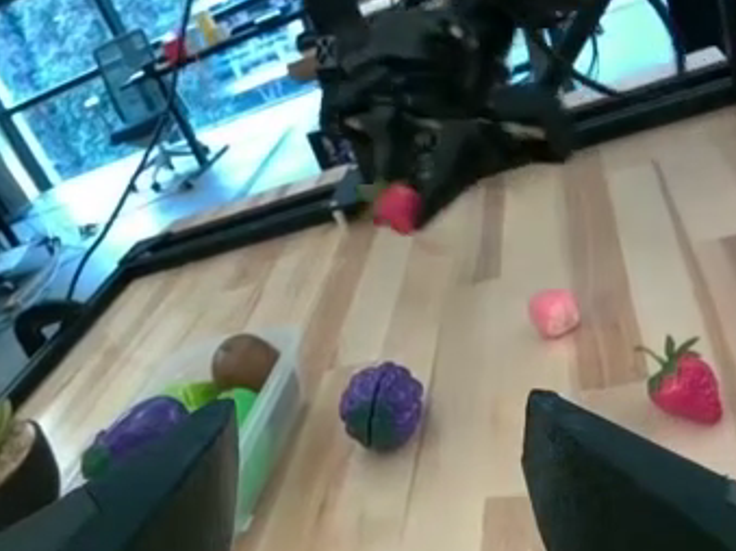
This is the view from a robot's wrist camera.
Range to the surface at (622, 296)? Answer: Somewhere near 483 millimetres.
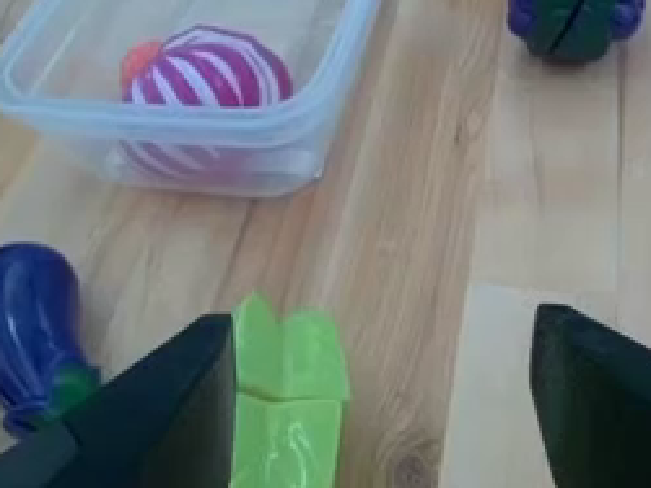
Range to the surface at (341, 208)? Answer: Somewhere near 286 millimetres.
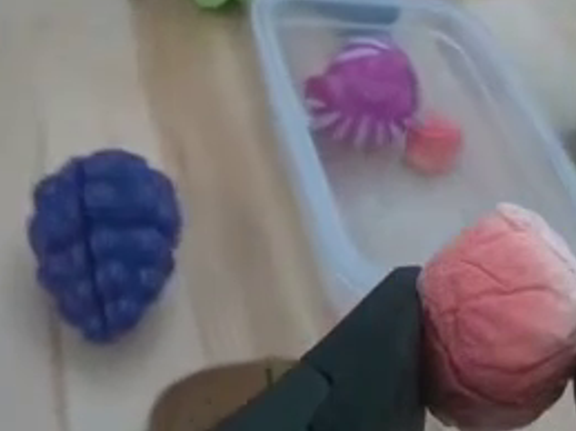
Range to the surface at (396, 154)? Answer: Somewhere near 360 millimetres.
